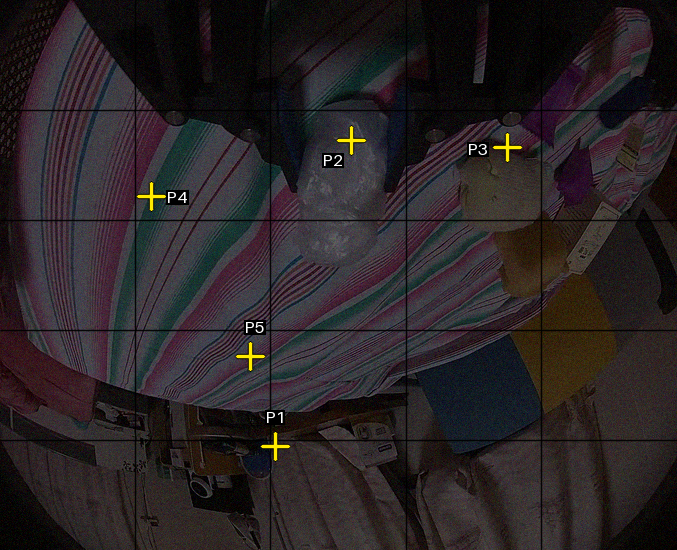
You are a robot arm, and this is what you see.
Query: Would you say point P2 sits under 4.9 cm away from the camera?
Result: No
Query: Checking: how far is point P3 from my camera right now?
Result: The camera sees point P3 at a depth of 14.6 cm.
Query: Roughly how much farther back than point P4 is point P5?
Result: Compared with point P4, point P5 is farther from the lens by 17.0 cm.
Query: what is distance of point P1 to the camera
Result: From where the picture was taken, point P1 is about 123.8 cm away.
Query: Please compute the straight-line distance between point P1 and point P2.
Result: Going straight from point P1 to point P2 covers 173.2 cm.
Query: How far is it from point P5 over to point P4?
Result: The distance from point P5 to point P4 is 22.7 cm.
